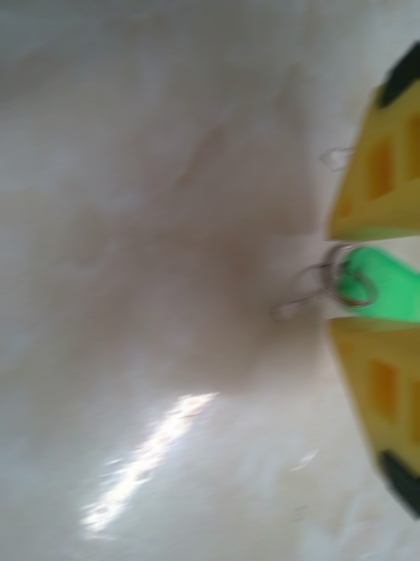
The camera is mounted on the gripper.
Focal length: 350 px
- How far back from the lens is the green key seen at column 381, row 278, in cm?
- Its depth is about 11 cm.
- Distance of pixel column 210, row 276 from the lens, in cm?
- It's roughly 9 cm from the lens.
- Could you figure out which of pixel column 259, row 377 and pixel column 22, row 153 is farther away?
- Pixel column 259, row 377 is the farther one.
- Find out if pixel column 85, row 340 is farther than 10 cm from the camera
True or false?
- False.
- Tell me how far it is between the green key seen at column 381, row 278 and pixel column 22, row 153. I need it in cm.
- About 10 cm, straight-line.
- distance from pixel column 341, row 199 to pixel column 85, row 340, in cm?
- Looks like 7 cm.
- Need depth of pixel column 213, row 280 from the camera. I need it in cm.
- 9 cm from the camera.
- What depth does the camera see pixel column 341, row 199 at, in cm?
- About 8 cm.
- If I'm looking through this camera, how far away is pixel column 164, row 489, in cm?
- Depth: 8 cm.
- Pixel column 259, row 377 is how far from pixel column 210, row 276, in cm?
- Close to 3 cm.
